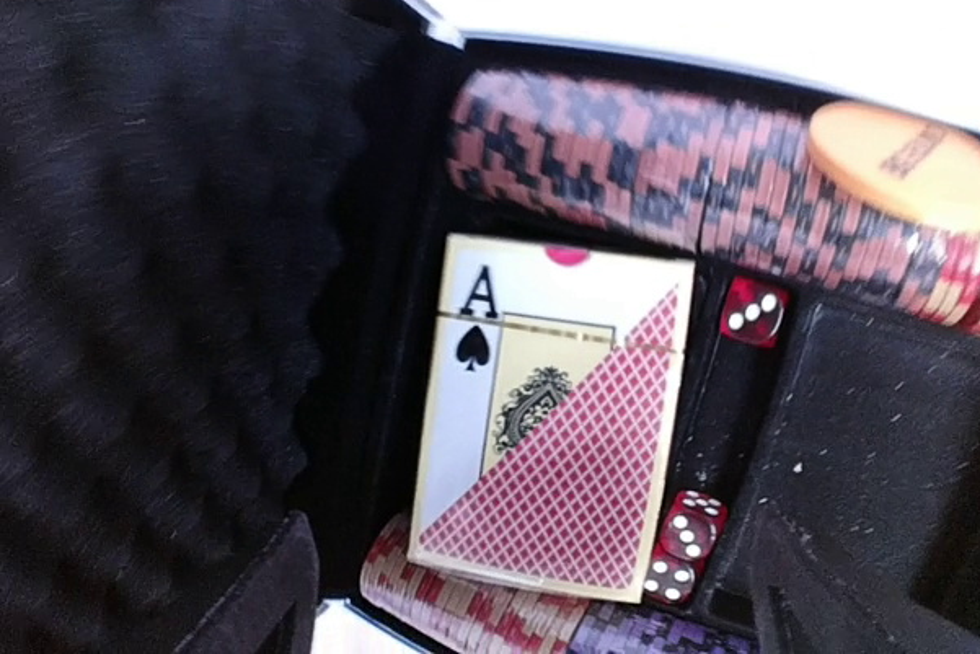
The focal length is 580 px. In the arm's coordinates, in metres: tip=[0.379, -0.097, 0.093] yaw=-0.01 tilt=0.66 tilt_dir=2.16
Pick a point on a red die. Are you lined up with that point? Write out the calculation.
Red die: at (755, 304)
Spot straight below the gripper: (606, 476)
Offset right in the image ≈ 0.037 m
Offset up in the image ≈ 0.042 m
Image right, in the arm's axes = (cos(yaw), sin(yaw)) = (cos(-0.01), sin(-0.01)) = (1.000, -0.010)
Image up, in the arm's axes = (-sin(yaw), cos(yaw)) = (0.010, 1.000)
Move = offset right × image right + offset up × image up = 0.037 × (1.000, -0.010) + 0.042 × (0.010, 1.000) = (0.037, 0.042) m
Target = tip + move = (0.379, -0.097) + (0.037, 0.042) = (0.416, -0.055) m
Length of the move = √(0.037² + 0.042²) = 0.056 m
Lined up (within 0.02 m)? 0.056 ≥ 0.02, so no
